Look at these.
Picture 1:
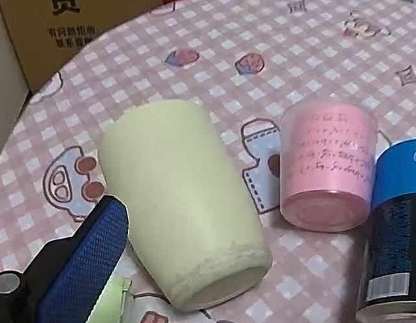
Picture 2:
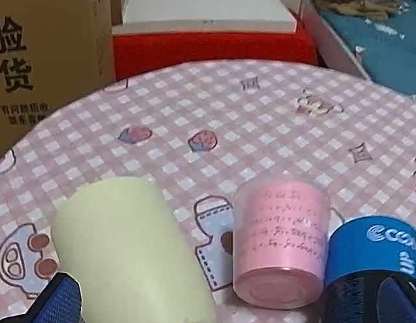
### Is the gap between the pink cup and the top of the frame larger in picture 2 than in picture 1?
yes

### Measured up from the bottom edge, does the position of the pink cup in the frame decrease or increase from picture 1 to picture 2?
decrease

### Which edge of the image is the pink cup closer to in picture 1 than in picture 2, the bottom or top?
top

